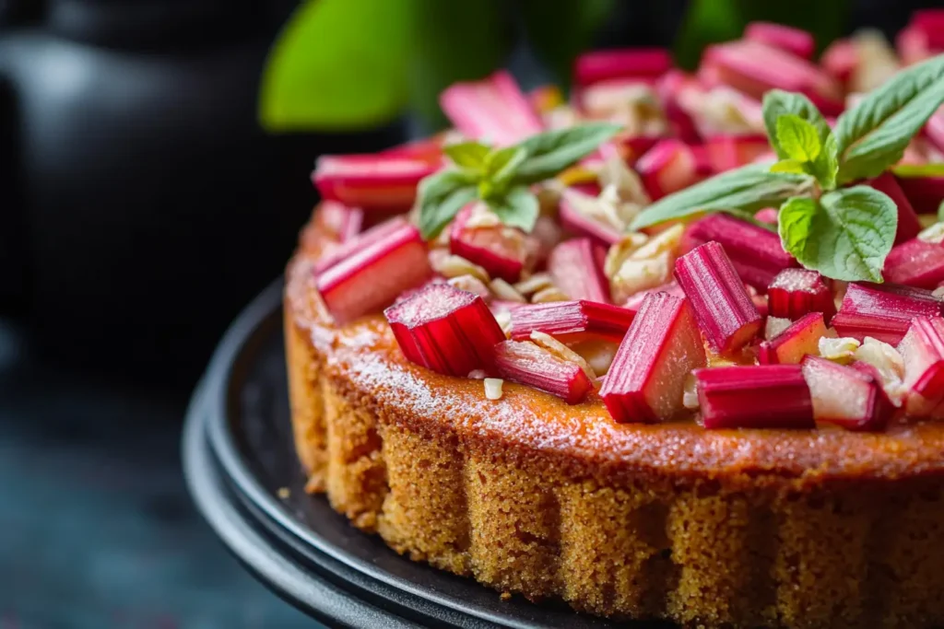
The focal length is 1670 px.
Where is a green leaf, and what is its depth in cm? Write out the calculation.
Location: (728, 194)
Edge pixels: (630, 227), (811, 178)
Span in pixels = sqrt((811 - 630)**2 + (227 - 178)**2) = 188 px
Physical span ~ 3.5 cm
Depth = focal length * physical span / span in pixels = 1670 * 3.5 / 188 = 31.1 cm
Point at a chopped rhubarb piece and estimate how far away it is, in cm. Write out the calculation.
Location: (772, 73)
Edge pixels: (705, 52), (841, 93)
Span in pixels = sqrt((841 - 705)**2 + (93 - 52)**2) = 142 px
Physical span ~ 3.2 cm
Depth = focal length * physical span / span in pixels = 1670 * 3.2 / 142 = 37.6 cm
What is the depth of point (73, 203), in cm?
50.6
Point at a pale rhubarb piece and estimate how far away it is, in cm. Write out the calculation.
Location: (654, 361)
Edge pixels: (628, 422), (680, 298)
Span in pixels = sqrt((680 - 628)**2 + (422 - 298)**2) = 134 px
Physical span ~ 2.3 cm
Depth = focal length * physical span / span in pixels = 1670 * 2.3 / 134 = 28.7 cm
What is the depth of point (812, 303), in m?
0.296
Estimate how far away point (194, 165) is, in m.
0.494
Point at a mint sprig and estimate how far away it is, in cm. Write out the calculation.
Location: (504, 175)
Edge pixels: (419, 209), (619, 128)
Span in pixels = sqrt((619 - 419)**2 + (209 - 128)**2) = 216 px
Physical span ~ 4.3 cm
Depth = focal length * physical span / span in pixels = 1670 * 4.3 / 216 = 33.2 cm
